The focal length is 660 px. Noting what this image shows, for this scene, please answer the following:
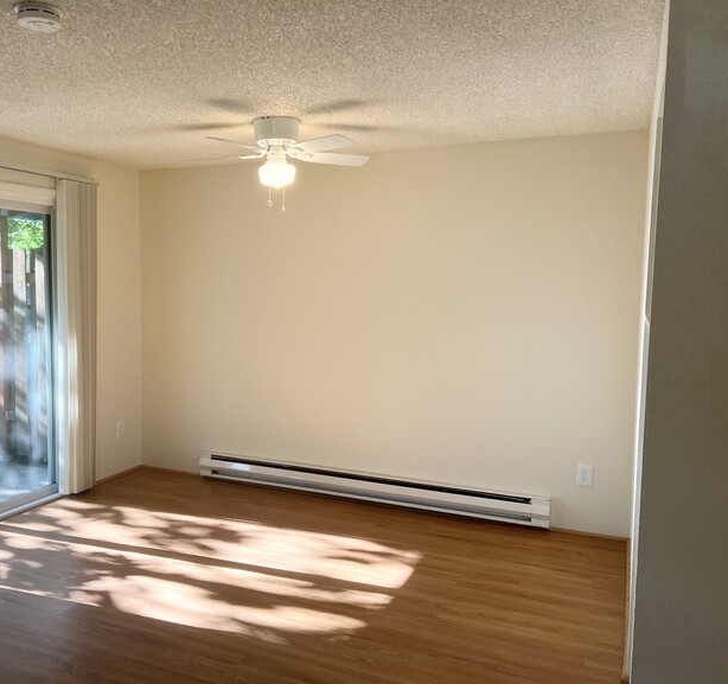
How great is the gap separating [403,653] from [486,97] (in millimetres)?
2496

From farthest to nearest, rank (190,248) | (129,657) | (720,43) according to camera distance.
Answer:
(190,248) → (129,657) → (720,43)

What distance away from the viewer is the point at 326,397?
185 inches

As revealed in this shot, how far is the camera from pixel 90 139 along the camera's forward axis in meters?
4.04

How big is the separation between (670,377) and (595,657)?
5.47 ft

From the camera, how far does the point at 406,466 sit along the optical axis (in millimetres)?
4488

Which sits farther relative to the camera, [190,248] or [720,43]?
[190,248]

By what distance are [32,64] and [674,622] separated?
2932mm

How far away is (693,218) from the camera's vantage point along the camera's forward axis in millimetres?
1569

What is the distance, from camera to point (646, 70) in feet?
8.76

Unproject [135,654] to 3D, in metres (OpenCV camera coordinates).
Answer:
(-0.93, 1.28, 2.66)

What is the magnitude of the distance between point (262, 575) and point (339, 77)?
2.45 metres

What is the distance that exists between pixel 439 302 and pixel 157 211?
94.6 inches

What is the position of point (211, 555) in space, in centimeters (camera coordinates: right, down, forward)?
(-85, 119, 365)

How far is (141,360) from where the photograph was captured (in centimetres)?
532

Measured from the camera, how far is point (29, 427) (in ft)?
14.8

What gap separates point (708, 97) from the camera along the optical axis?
155cm

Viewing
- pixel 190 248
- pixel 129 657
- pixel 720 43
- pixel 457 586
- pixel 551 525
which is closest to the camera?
pixel 720 43

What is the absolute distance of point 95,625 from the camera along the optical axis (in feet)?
9.46

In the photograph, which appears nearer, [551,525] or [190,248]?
[551,525]

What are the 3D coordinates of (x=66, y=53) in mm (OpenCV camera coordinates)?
(-1128, -1094, 2486)

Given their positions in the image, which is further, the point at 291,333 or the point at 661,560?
the point at 291,333

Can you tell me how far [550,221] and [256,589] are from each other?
2.67 m
